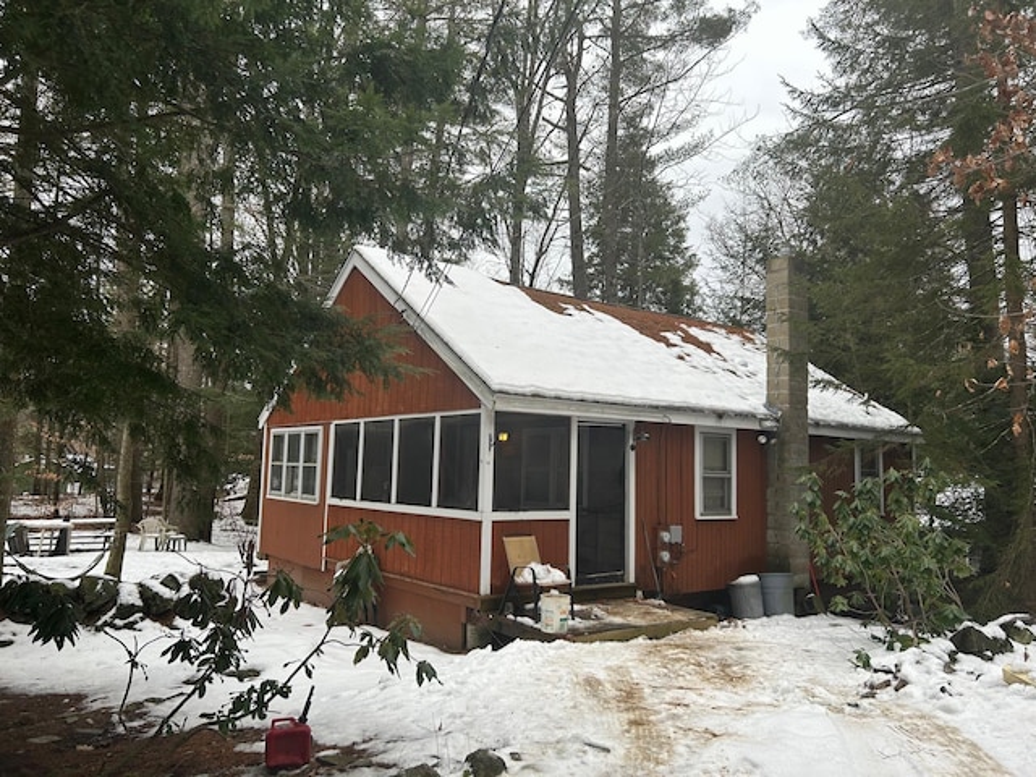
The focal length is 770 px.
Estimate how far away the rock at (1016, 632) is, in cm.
671.1
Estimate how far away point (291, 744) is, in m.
4.559
